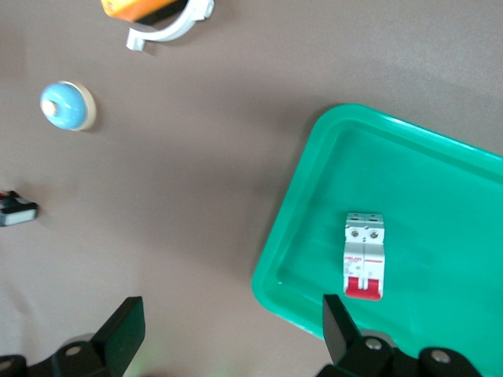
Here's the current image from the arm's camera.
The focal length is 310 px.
In the photo, the green tray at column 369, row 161 is found to the right of the gripper.
For pointing at the green tray, the required shift in the wrist image is up.
The axial distance from the jaws to the green tray is 0.16 meters.
